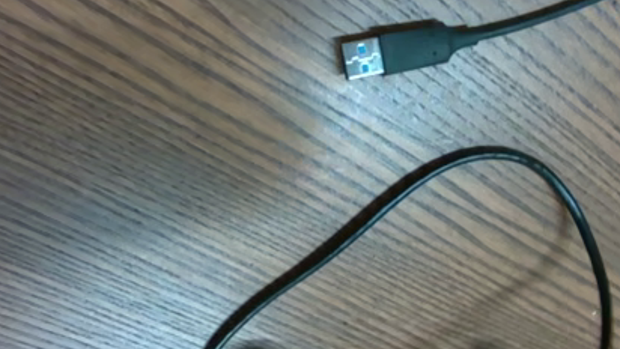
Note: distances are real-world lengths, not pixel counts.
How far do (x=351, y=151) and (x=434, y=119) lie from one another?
34mm

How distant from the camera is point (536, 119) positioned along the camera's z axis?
7.36 inches

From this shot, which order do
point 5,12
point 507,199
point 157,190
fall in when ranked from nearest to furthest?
point 5,12
point 157,190
point 507,199

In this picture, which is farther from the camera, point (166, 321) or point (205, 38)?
point (166, 321)

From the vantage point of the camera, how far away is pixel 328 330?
8.03 inches

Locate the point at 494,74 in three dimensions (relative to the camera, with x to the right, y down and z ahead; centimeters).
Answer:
(7.0, -3.8, 17.9)

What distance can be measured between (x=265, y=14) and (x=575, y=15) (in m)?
0.116

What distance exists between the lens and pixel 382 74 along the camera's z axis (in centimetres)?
16.8

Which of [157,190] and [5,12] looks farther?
[157,190]

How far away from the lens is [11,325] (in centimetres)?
18.5

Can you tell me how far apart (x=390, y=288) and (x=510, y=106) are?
8.9 centimetres

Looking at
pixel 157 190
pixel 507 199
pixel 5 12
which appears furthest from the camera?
pixel 507 199

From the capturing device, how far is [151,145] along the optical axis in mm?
171

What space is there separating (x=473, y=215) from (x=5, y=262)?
0.561 ft

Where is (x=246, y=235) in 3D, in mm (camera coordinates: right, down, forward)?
(-23, 23, 186)

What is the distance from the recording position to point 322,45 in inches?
6.62

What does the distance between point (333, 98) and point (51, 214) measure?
0.334 ft

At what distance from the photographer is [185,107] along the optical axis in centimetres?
16.9

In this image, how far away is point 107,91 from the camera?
6.47 inches

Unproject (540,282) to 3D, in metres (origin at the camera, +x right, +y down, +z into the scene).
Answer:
(0.107, 0.050, 0.213)

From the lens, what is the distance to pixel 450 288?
0.206m

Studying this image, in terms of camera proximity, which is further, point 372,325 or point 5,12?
point 372,325
